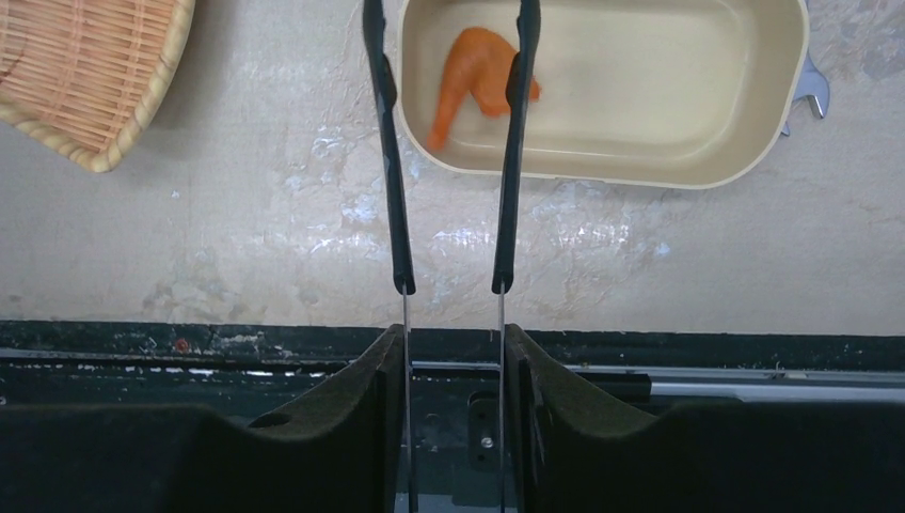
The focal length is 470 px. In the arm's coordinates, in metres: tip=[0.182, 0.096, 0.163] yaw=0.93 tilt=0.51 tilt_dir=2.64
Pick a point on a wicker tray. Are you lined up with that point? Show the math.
Wicker tray: at (89, 50)
Going straight down, the gripper lands at: (476, 229)
Offset right in the picture ~ -0.217 m
Offset up in the picture ~ 0.105 m
Picture right, in the arm's axes = (cos(yaw), sin(yaw)) = (cos(0.93), sin(0.93)) = (0.598, 0.802)
Picture up, in the arm's axes = (-sin(yaw), cos(yaw)) = (-0.802, 0.598)
Move = offset right * picture right + offset up * picture up = -0.217 * (0.598, 0.802) + 0.105 * (-0.802, 0.598) = (-0.214, -0.111) m
Target = tip + move = (0.182, 0.096) + (-0.214, -0.111) = (-0.032, -0.015) m
Distance to move = sqrt((-0.214)**2 + (-0.111)**2) = 0.241 m
Lined up (within 0.02 m)? 0.241 >= 0.02, so no
